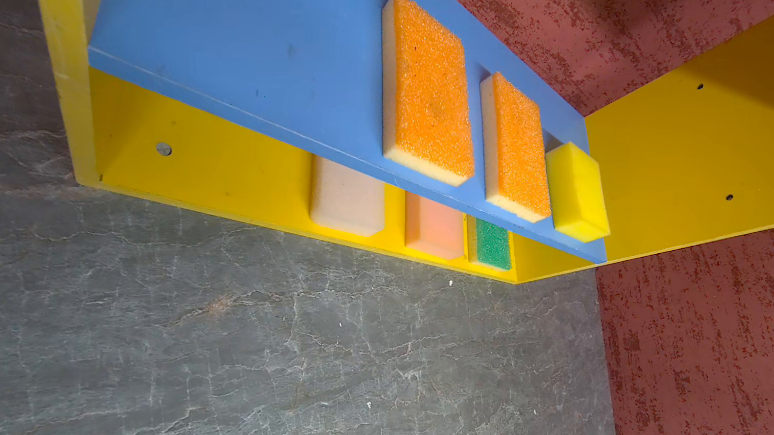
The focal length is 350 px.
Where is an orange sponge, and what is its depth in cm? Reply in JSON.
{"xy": [426, 90], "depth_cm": 24.0}
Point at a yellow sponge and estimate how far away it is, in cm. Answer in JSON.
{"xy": [573, 176], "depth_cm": 35.6}
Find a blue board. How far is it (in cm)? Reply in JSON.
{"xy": [252, 41], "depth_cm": 18.6}
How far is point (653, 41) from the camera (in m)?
0.479
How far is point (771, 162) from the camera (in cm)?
33.5
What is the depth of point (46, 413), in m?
0.207
